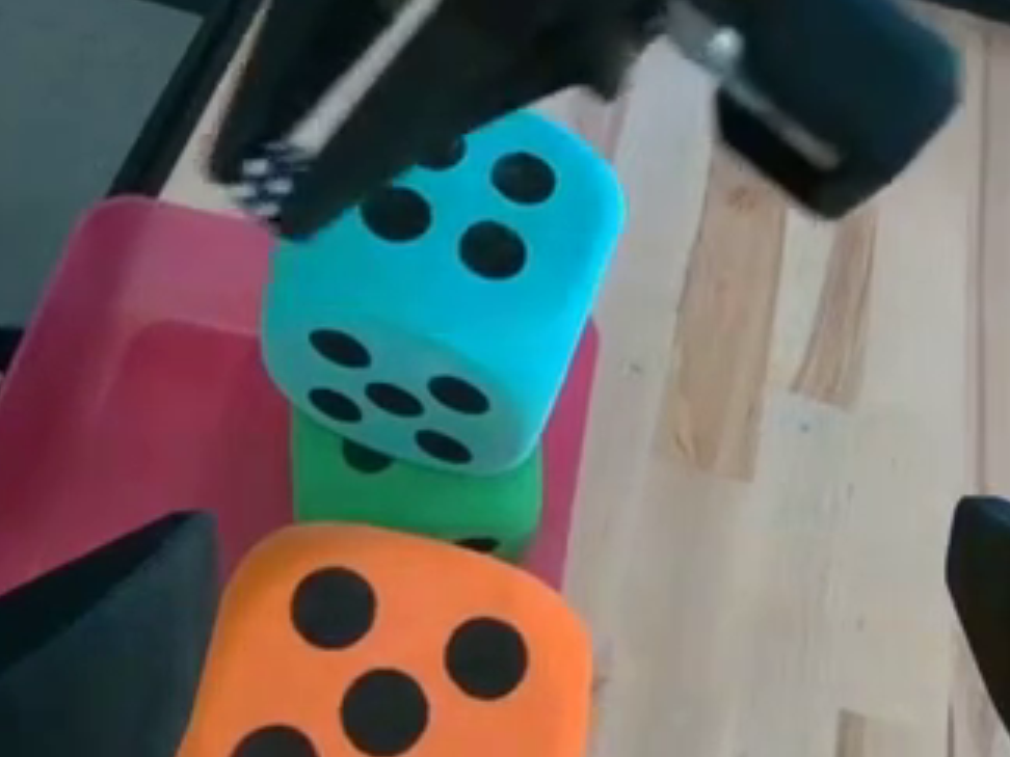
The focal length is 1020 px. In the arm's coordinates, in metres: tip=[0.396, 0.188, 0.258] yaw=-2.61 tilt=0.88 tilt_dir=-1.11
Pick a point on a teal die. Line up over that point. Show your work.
Teal die: at (450, 303)
Where the gripper would land: (515, 746)
Error right in the image ≈ -0.016 m
Error up in the image ≈ 0.100 m
Image right, in the arm's axes = (cos(yaw), sin(yaw)) = (cos(-2.61), sin(-2.61)) = (-0.862, -0.507)
Image up, in the arm's axes = (-sin(yaw), cos(yaw)) = (0.507, -0.862)
Move = error right * image right + error up * image up = -0.016 * (-0.862, -0.507) + 0.100 * (0.507, -0.862) = (0.064, -0.078) m
Goal = tip + move = (0.396, 0.188) + (0.064, -0.078) = (0.460, 0.110) m
Distance to move = sqrt(0.064^2 + (-0.078)^2) = 0.101 m
Lined up to begin with (within 0.02 m)? 0.101 >= 0.02, so no
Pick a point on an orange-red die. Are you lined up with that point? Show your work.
Orange-red die: at (378, 724)
Where the gripper would land: (515, 746)
Error right in the image ≈ -0.027 m
Error up in the image ≈ 0.003 m
Image right, in the arm's axes = (cos(yaw), sin(yaw)) = (cos(-2.61), sin(-2.61)) = (-0.862, -0.507)
Image up, in the arm's axes = (-sin(yaw), cos(yaw)) = (0.507, -0.862)
Move = error right * image right + error up * image up = -0.027 * (-0.862, -0.507) + 0.003 * (0.507, -0.862) = (0.025, 0.011) m
Goal = tip + move = (0.396, 0.188) + (0.025, 0.011) = (0.421, 0.199) m
Distance to move = sqrt(0.025^2 + 0.011^2) = 0.027 m
Lined up (within 0.02 m)? 0.027 >= 0.02, so no
